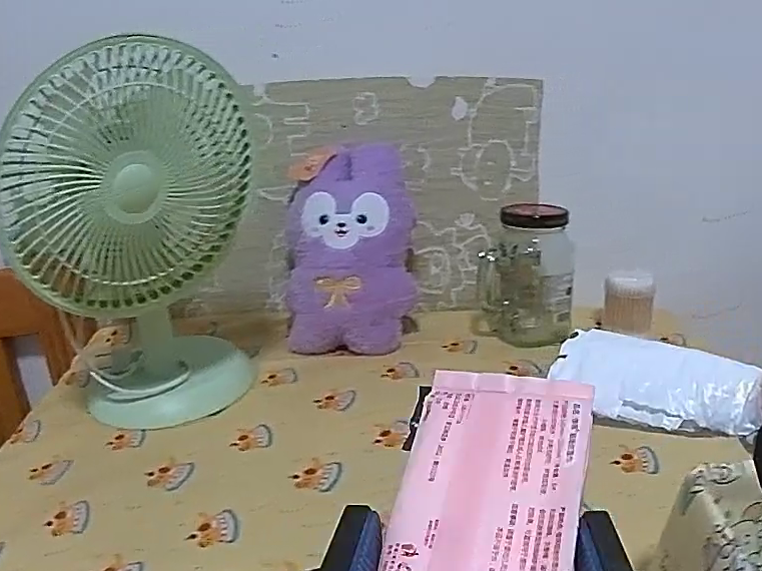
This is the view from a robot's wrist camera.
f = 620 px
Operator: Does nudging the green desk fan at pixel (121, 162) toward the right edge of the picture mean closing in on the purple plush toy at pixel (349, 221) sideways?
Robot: Yes.
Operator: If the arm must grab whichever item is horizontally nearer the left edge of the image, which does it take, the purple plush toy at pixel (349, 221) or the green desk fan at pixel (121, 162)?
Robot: The green desk fan.
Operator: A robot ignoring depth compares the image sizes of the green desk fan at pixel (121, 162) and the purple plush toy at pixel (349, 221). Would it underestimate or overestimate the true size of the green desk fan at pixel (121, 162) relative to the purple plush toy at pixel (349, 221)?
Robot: Overestimate.
